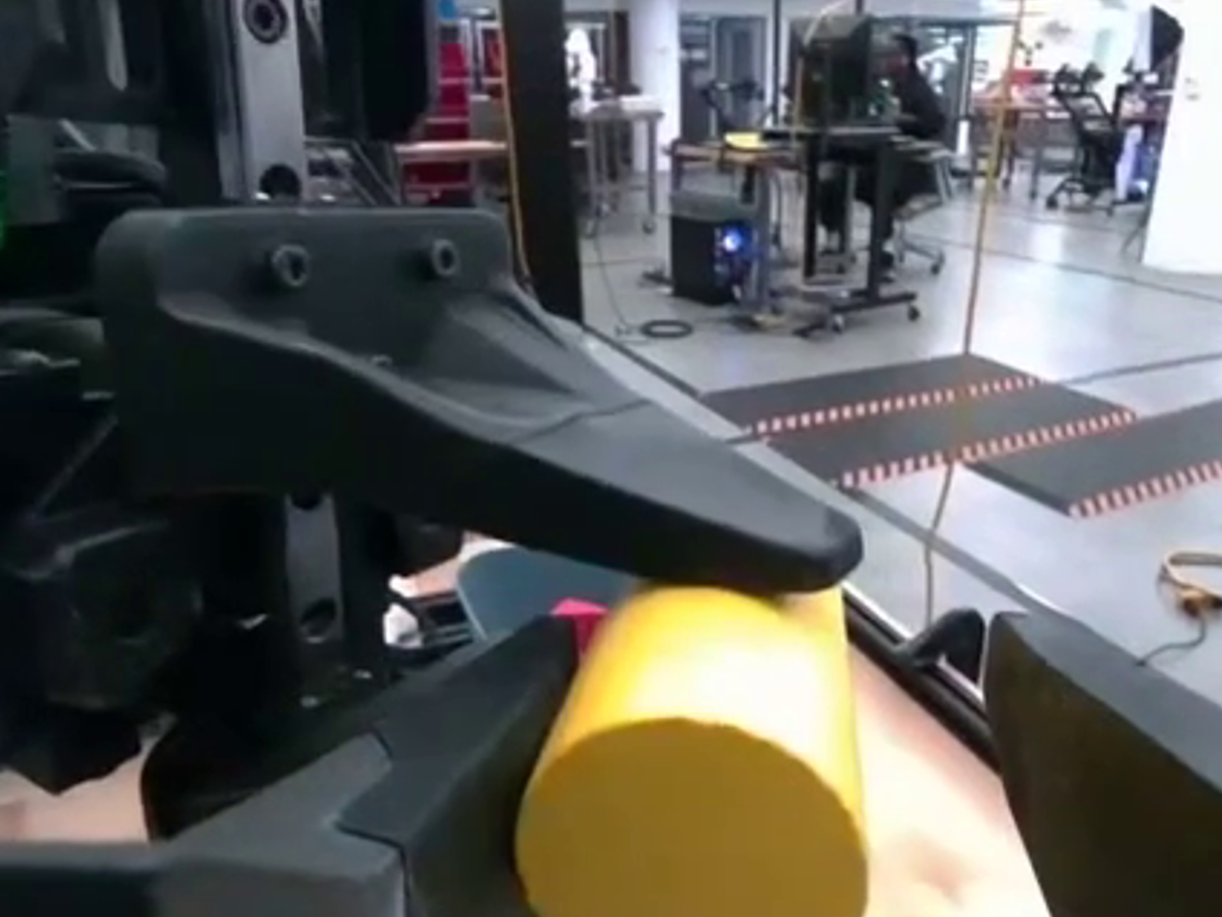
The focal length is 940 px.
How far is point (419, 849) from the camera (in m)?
0.063
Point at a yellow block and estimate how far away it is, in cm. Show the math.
Location: (693, 857)
Edges: (525, 798), (860, 798)
Size in the image = 860 - 525 = 335 px
Physical size ≈ 2.6 cm
Depth = focal length × physical size / size in the image = 940 × 2.6 / 335 = 7.3 cm
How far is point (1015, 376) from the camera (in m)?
4.475
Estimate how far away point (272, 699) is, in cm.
13.9
